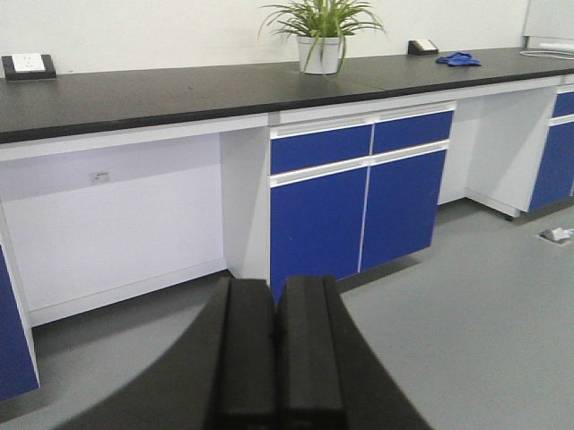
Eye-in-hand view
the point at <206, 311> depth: 10.2 cm
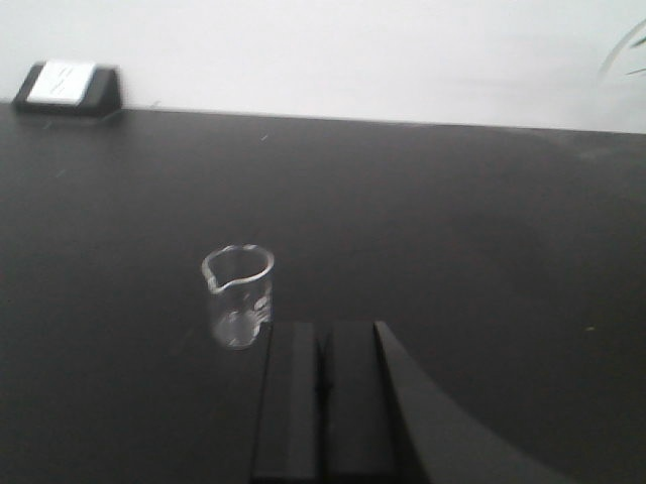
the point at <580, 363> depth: 37.5 cm
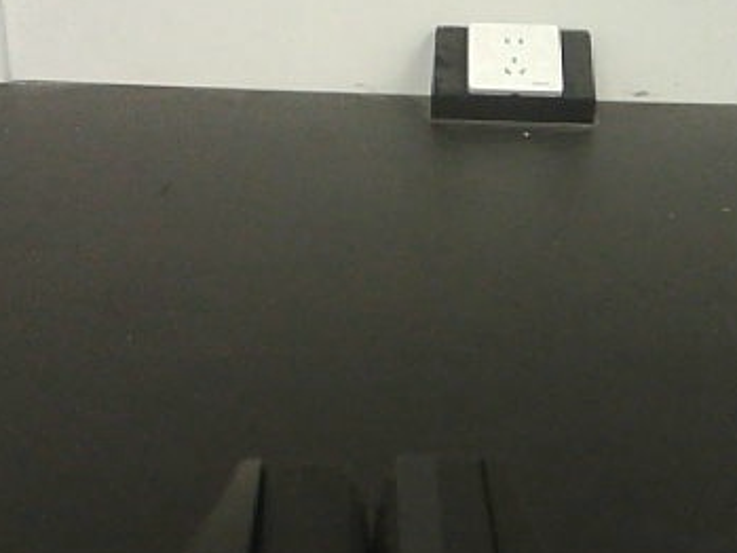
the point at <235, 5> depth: 98.9 cm
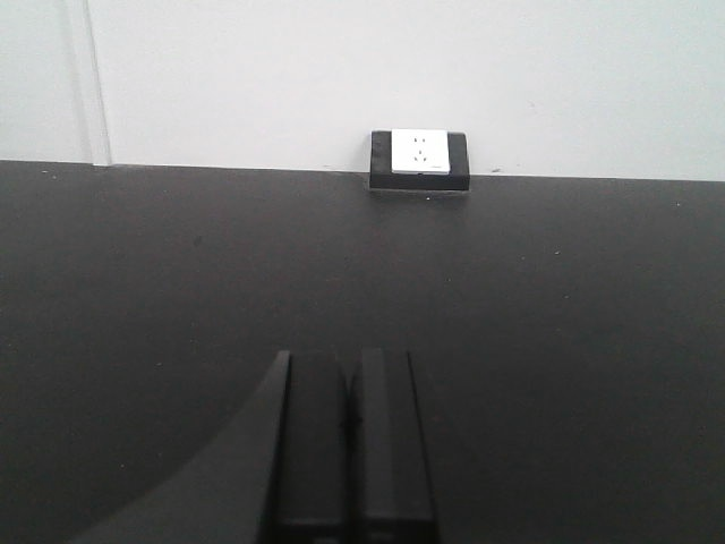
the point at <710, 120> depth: 83.9 cm
